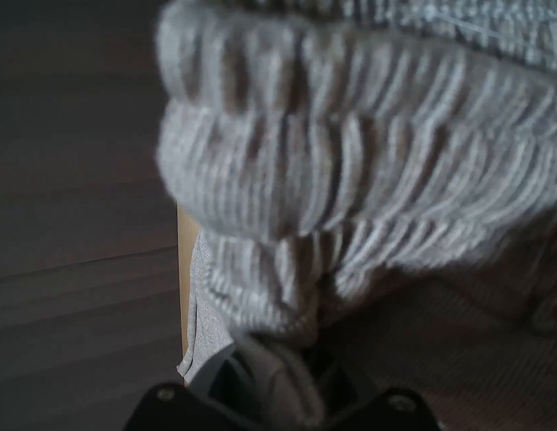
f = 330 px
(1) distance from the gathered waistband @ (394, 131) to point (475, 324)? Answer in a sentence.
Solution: The real-world distance between the gathered waistband @ (394, 131) and point (475, 324) is approximately 6.5 centimeters.
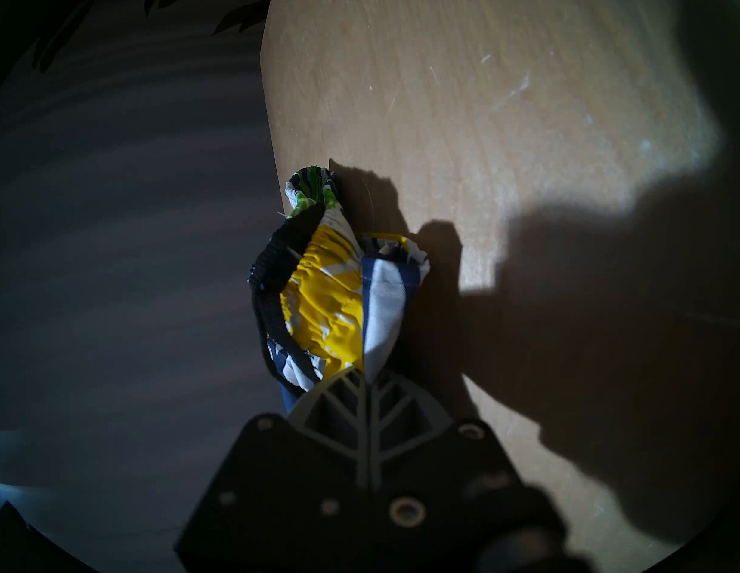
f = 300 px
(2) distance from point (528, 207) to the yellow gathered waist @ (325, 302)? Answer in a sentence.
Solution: The real-world distance between point (528, 207) and the yellow gathered waist @ (325, 302) is approximately 8.0 centimeters.
